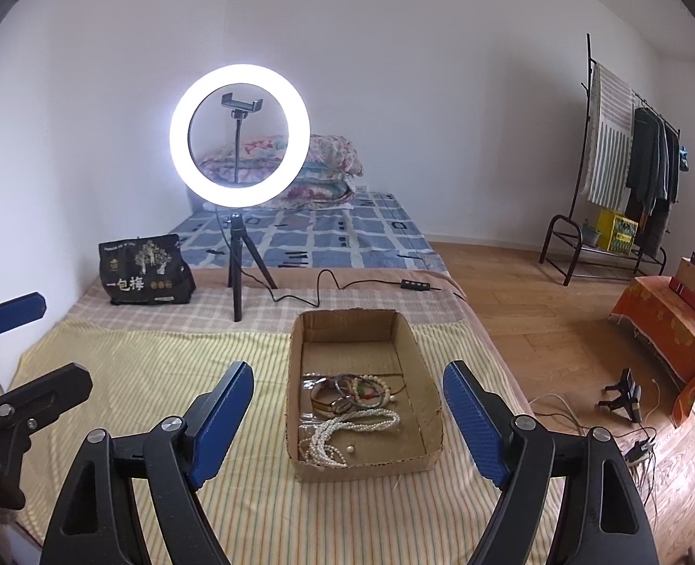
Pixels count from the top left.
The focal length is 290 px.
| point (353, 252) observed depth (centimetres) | 87.6 |
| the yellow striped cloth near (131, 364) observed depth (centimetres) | 38.8 |
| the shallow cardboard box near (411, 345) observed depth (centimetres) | 41.2 |
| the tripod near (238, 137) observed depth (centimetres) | 42.5 |
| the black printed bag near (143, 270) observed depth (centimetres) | 52.5 |
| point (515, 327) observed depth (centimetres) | 107.7 |
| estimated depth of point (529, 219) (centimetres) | 178.0 |
